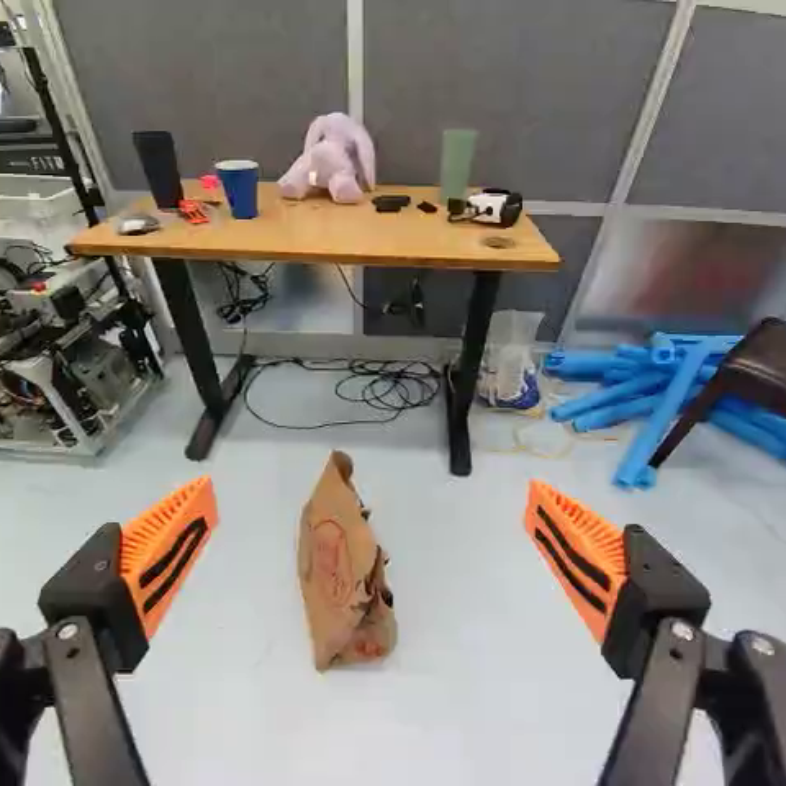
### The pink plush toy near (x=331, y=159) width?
approx. 22.3 centimeters

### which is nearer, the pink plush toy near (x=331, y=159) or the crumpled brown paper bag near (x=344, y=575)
the crumpled brown paper bag

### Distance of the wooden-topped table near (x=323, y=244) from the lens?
approx. 87.1 centimeters

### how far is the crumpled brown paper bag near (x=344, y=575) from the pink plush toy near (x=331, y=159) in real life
approx. 106.0 centimeters

